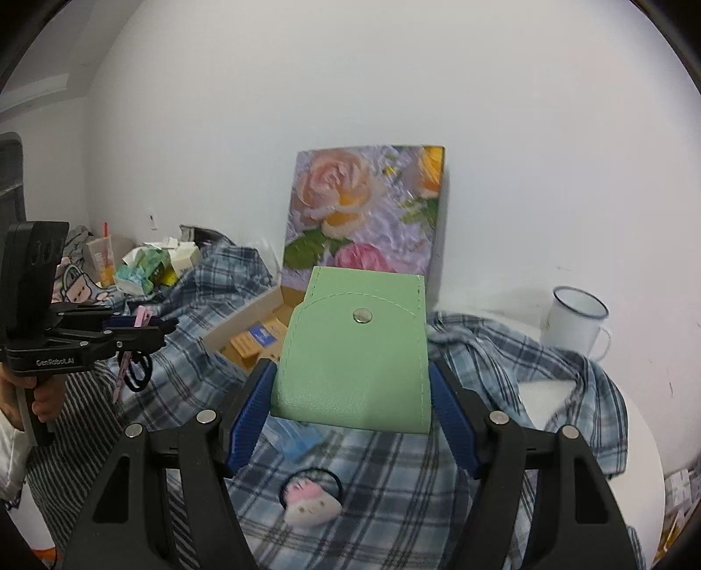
How wide is the green pouch from the gripper's point of view, in centimetres? Roughly is fine. Answer in JSON.
Answer: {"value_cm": 7}
Checking: how far is the white enamel mug at pixel (578, 315) from the green pouch at pixel (346, 372), in centimetres? Roughly is fine. Answer in JSON.
Answer: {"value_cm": 37}
Compute the depth of the white enamel mug in camera coordinates. (Unit: centimetres) Roughly is fine. Answer in JSON.
Answer: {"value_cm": 28}
